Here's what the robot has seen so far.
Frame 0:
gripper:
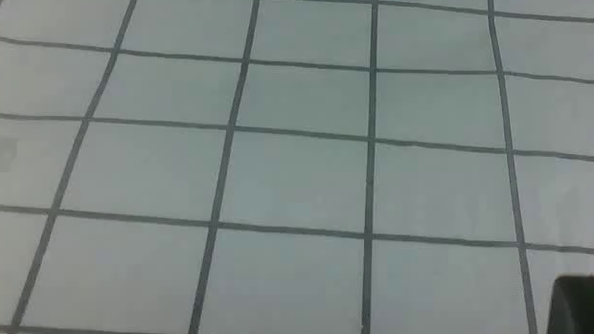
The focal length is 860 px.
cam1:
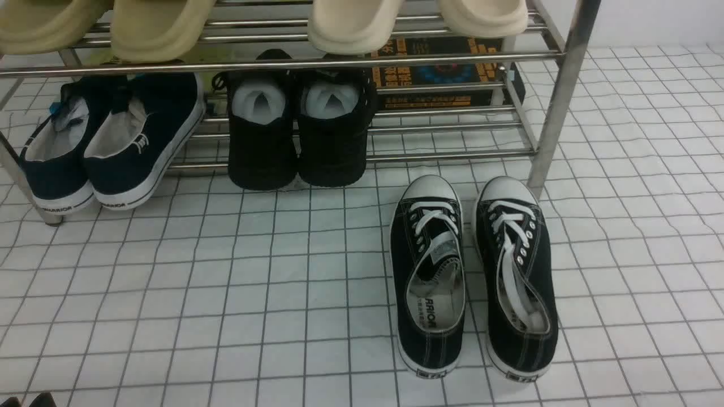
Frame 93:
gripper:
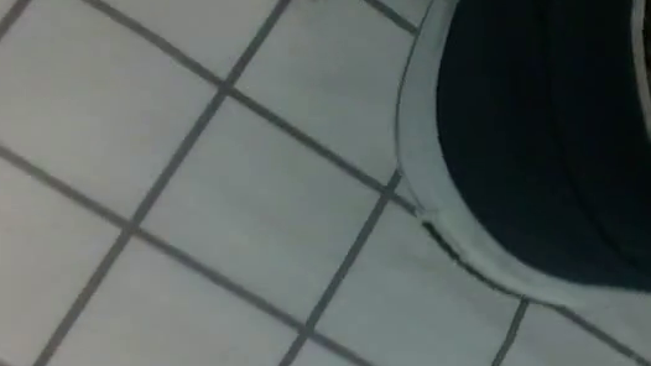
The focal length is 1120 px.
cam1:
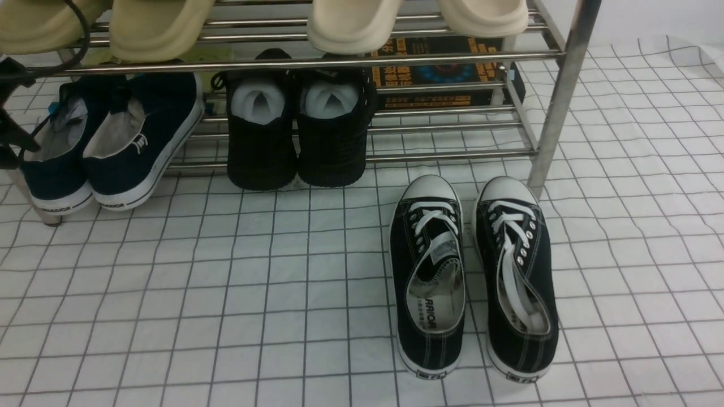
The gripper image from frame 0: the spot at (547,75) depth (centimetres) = 32
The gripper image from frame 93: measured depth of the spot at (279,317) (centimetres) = 28
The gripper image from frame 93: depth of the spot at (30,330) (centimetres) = 27
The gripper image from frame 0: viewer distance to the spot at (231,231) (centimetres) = 27
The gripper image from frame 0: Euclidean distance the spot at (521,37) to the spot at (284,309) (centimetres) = 16
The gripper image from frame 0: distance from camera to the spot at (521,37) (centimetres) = 34
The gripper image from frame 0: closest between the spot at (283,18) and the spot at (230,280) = spot at (230,280)
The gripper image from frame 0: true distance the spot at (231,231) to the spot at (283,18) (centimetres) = 11
